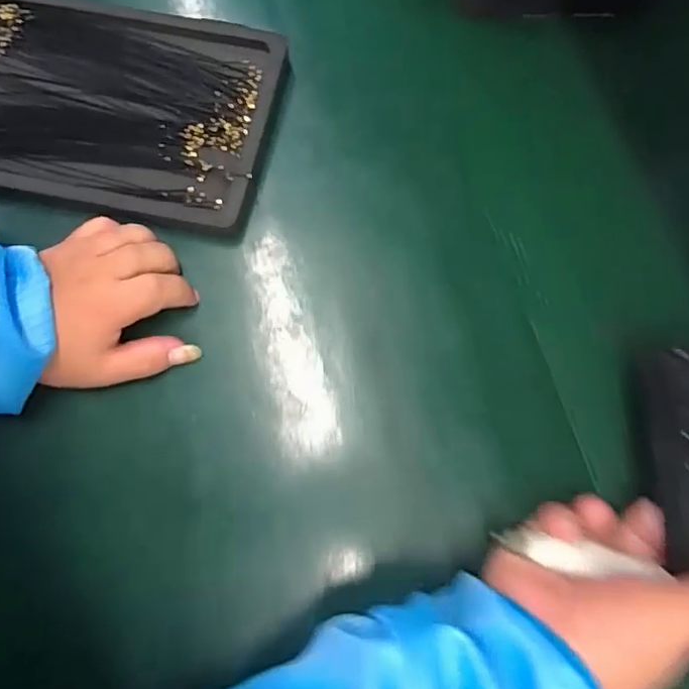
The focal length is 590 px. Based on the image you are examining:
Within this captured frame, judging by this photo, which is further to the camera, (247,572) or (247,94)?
(247,94)

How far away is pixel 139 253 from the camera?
1.147ft

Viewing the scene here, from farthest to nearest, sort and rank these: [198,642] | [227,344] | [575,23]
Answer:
1. [575,23]
2. [227,344]
3. [198,642]

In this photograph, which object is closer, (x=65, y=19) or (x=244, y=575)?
(x=244, y=575)

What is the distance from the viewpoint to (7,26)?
394 millimetres

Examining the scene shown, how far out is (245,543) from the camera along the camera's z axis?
13.90 inches

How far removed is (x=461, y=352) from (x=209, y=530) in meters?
0.179

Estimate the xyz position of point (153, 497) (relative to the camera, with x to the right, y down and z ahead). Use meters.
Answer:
(-0.110, 0.084, 0.353)

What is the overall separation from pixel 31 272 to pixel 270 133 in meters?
0.178

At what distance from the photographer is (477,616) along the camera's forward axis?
278 millimetres

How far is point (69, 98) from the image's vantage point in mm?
387

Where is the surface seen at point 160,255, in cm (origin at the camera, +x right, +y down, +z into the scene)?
(-11.3, -5.5, 35.5)

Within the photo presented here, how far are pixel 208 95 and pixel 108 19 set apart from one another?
103 millimetres

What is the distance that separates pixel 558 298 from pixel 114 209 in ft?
0.953

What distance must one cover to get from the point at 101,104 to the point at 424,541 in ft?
1.140

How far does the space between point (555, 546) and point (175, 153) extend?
31.9 cm

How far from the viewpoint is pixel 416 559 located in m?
0.350

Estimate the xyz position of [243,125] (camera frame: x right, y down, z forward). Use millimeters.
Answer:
(-70, -150, 384)

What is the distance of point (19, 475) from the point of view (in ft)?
1.133

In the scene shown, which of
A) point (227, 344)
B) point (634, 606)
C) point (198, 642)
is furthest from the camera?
point (227, 344)

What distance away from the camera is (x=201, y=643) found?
1.088 ft

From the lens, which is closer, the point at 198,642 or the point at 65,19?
the point at 198,642

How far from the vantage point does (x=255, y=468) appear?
363 millimetres
